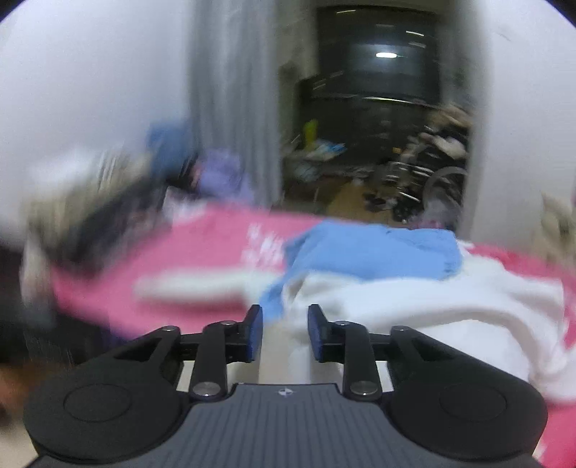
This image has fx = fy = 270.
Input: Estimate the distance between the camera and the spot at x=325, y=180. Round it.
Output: 275 cm
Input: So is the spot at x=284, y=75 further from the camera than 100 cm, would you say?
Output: yes
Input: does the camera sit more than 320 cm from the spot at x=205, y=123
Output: no
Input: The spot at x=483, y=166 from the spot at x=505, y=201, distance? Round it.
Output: 22 cm
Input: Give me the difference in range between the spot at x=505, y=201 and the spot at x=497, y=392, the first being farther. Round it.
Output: 99 cm
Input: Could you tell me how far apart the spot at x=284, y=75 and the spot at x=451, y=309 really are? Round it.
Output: 246 cm
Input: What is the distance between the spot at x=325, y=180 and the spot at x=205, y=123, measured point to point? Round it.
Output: 163 cm
